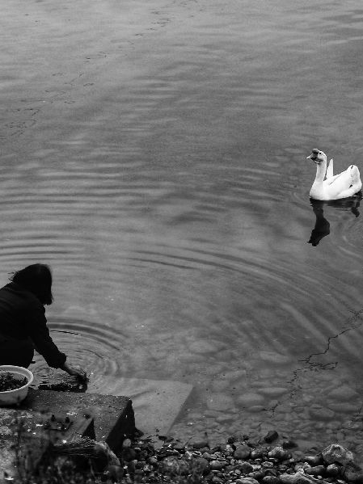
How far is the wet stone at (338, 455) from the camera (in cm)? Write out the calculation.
Opposite edges: (320, 454), (354, 457)
Real size: about 32.2 cm
Size in pixels = sqrt((354 - 320)^2 + (457 - 454)^2) = 34 px
Focal length: about 870 px
Distance = focal length * real size / size in pixels = 870 * 32.2 / 34 = 823.9 cm
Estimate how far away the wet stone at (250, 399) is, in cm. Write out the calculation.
Opposite edges: (237, 401), (264, 398)
Real size: about 29.9 cm
Size in pixels = sqrt((264 - 237)^2 + (401 - 398)^2) = 27 px
Distance = focal length * real size / size in pixels = 870 * 29.9 / 27 = 963.4 cm
